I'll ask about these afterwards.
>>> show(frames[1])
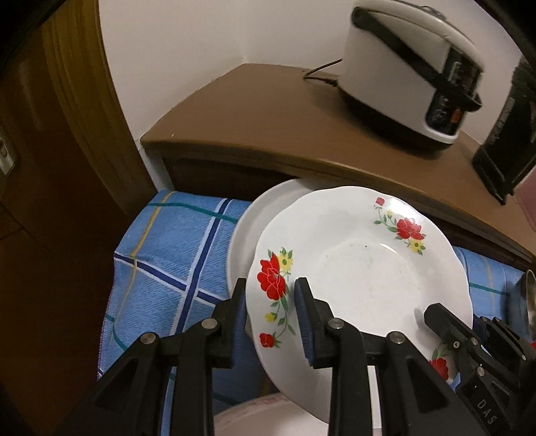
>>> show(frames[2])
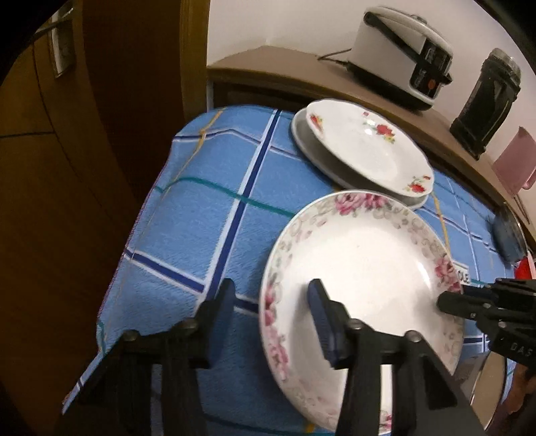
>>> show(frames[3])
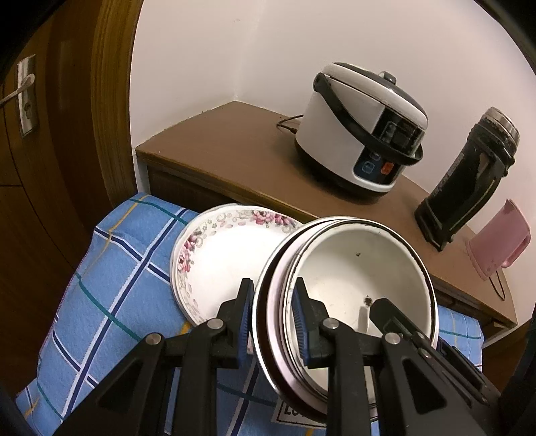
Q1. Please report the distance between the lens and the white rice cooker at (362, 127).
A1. 22.7 cm

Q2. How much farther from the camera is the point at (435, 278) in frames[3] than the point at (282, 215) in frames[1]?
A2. 13.4 cm

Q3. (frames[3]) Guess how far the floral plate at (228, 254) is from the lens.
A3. 23.3 cm

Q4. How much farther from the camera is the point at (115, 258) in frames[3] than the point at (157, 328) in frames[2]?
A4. 9.0 cm

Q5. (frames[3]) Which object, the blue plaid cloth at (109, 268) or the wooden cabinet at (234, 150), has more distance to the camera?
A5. the wooden cabinet

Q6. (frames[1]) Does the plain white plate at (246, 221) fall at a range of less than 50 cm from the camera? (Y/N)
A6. Y

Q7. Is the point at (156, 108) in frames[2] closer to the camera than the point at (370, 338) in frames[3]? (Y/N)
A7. N

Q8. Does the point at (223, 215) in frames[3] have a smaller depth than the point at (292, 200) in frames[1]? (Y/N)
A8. N

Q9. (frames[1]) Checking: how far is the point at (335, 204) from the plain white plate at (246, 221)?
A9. 8.2 cm

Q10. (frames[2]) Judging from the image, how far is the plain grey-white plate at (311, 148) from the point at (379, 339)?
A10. 18.1 cm

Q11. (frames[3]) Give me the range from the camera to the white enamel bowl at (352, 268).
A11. 14.2 cm

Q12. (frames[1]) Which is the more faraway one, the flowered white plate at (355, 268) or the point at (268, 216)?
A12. the point at (268, 216)

